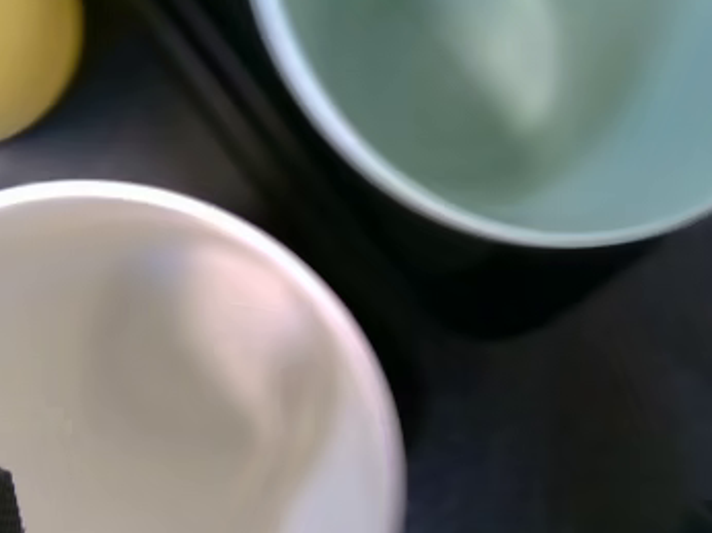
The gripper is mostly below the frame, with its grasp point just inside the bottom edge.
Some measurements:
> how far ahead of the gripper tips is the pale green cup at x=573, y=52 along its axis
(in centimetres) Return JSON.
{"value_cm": 9.3}
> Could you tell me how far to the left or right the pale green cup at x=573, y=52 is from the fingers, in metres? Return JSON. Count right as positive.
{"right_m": 0.051}
